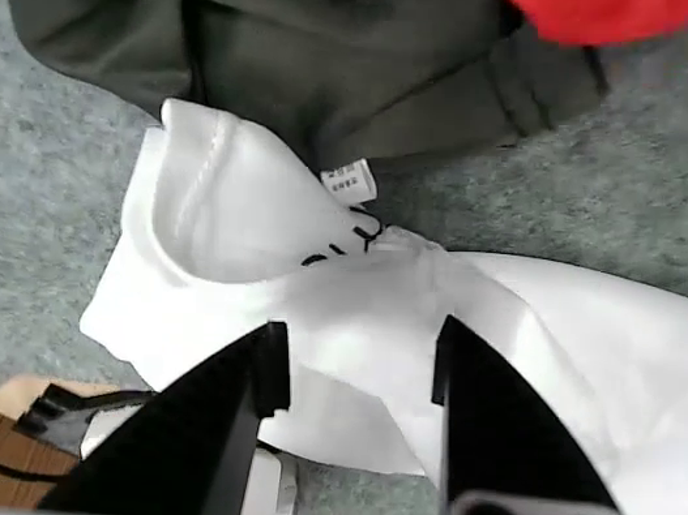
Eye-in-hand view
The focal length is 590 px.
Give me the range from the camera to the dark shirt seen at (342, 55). about 15.3 centimeters
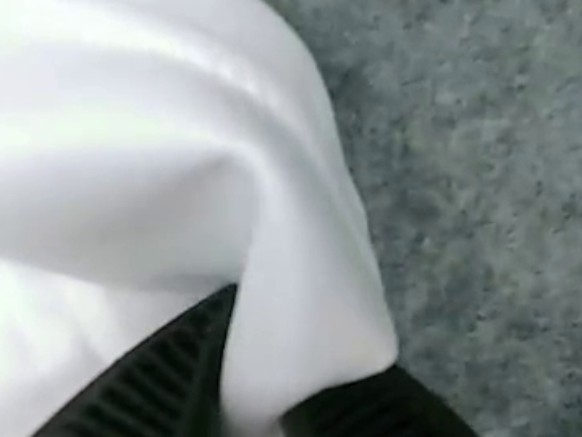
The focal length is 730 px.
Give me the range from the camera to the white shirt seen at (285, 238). about 10.0 centimeters
